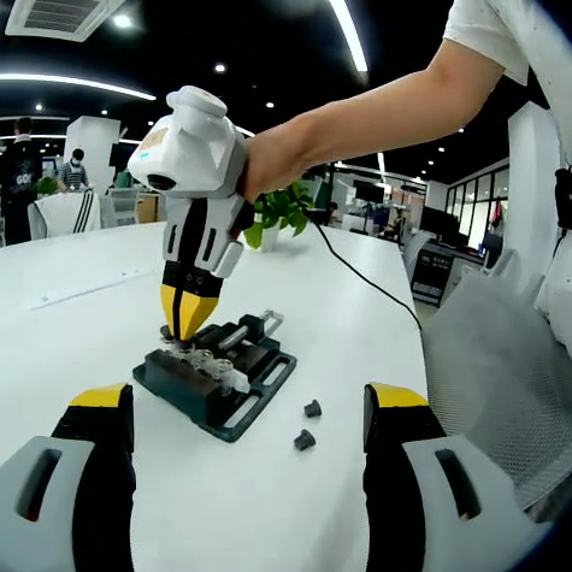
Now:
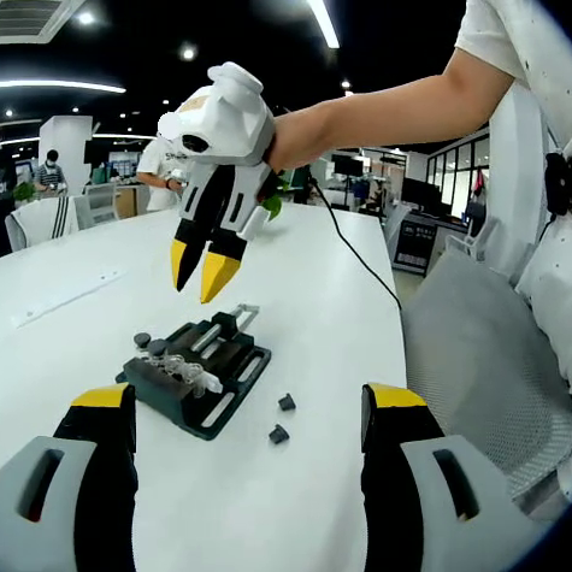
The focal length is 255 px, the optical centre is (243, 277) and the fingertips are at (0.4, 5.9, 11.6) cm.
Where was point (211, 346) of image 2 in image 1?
[236, 347]
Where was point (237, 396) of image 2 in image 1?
[261, 400]
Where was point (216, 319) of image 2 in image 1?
[243, 321]
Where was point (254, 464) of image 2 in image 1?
[278, 468]
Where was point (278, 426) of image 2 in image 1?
[305, 432]
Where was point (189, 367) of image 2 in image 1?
[217, 364]
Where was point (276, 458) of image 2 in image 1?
[301, 464]
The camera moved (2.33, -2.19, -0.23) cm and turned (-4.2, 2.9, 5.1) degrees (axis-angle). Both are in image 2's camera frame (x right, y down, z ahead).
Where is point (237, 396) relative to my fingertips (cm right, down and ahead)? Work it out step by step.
Match in image 1: (261, 400)
Lens distortion: too large to triangulate
Estimated depth ≈ 25.0 cm
Right of the camera ≈ -0.6 cm
Down from the camera ≈ 12.7 cm
From the fingertips = (right, down, depth) - fingertips = (-0.6, 12.7, 25.0) - (0.4, 5.9, 11.6) = (-1.0, 6.8, 13.4) cm
If I closed now, would that point be between the fingertips? no
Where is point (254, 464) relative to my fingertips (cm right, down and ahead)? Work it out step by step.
Match in image 1: (278, 468)
Lens distortion: large, but it mostly cancels out here
Without the rotation = (278, 468) rotated by (4.2, -2.9, -5.1) degrees = (279, 436)
Disparity in y = 436 - 464 = -28 px
Pixels from centre = 436 - 277 = 159 px
Depth = (focal length * move down - pixels from centre * move ahead) / disparity = (255 * (-2.19) - 159 * (-0.23)) / (-28) = (-558.45 - (-36.57)) / (-28) = -521.88 / (-28) = 18.6 cm
Right of the camera ≈ 1.0 cm
Down from the camera ≈ 17.0 cm
From the fingertips = (right, down, depth) - fingertips = (1.0, 17.0, 18.6) - (0.4, 5.9, 11.6) = (0.6, 11.1, 7.0) cm
If I closed now, would that point be between the fingertips? no
